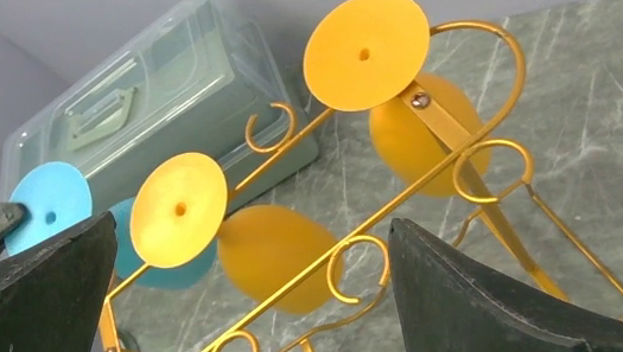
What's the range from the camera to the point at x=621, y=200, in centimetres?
About 51.8 cm
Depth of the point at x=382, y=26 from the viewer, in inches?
About 11.6 in
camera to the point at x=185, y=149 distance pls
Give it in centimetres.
About 61.9 cm
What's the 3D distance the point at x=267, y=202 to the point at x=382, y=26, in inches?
About 18.0 in
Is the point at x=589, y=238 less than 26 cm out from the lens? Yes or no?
No
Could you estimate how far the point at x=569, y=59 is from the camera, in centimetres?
About 60.3 cm
